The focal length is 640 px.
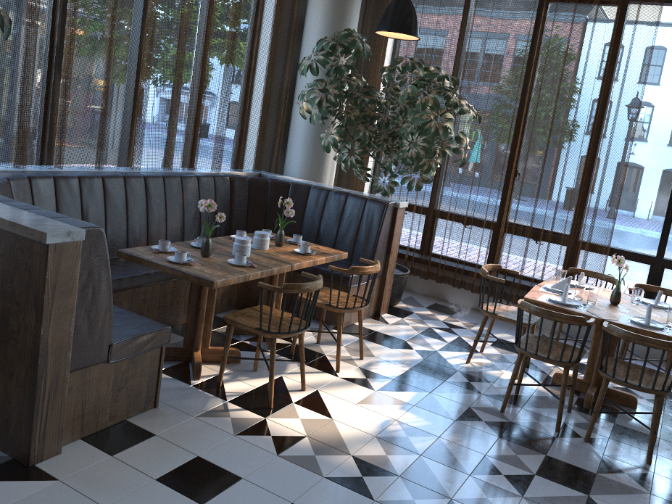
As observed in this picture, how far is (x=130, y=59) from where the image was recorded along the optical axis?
5.26 meters

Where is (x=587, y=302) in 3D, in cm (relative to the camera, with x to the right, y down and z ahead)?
(192, 38, 490)

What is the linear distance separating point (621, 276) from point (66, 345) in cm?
553

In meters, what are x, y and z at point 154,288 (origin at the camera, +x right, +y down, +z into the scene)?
(-1.39, 0.27, 4.97)

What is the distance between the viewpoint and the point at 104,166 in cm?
533

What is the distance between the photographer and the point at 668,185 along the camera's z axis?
250 inches

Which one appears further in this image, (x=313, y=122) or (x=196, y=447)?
(x=313, y=122)

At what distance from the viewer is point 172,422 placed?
3769 millimetres

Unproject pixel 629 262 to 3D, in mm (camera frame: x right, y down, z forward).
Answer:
(3038, 104, 6599)

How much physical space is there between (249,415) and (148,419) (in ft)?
1.95

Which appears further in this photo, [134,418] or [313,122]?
[313,122]

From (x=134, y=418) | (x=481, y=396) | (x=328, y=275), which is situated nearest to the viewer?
(x=134, y=418)

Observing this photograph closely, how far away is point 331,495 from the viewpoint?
329 centimetres

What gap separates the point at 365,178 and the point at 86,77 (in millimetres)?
3078

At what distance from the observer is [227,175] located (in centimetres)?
628

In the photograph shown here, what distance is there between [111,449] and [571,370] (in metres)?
3.96

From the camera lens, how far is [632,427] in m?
4.68

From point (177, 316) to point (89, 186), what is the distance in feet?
4.08

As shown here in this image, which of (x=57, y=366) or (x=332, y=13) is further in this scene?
(x=332, y=13)

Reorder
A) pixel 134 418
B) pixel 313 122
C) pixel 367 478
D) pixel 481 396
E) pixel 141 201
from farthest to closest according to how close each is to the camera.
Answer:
pixel 313 122 > pixel 141 201 > pixel 481 396 > pixel 134 418 > pixel 367 478

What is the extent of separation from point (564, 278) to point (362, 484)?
9.25 feet

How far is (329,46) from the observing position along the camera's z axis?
613 centimetres

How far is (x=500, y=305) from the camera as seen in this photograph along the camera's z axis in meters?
5.62
